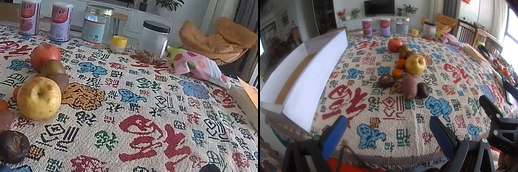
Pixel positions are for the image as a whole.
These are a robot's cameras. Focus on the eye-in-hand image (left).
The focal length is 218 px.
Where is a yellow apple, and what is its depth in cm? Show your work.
Location: (39, 98)
Edge pixels: (32, 120), (45, 77)
Span in the image = sqrt((45 - 32)^2 + (120 - 77)^2) = 45 px
Real span ≈ 6.4 cm
Distance from the camera = focal length * real span / span in the image = 218 * 6.4 / 45 = 31.0 cm
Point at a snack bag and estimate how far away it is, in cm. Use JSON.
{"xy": [198, 69], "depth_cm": 57.8}
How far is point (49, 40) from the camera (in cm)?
63.4
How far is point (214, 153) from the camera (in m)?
0.325
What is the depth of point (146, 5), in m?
2.712
